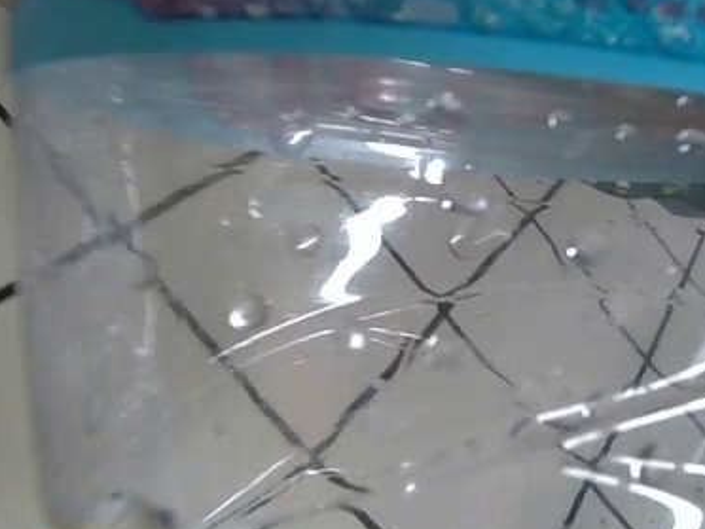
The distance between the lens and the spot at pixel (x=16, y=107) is 25cm.
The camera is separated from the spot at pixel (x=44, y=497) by 20cm.
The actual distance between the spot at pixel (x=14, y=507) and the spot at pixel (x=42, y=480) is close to 1cm.
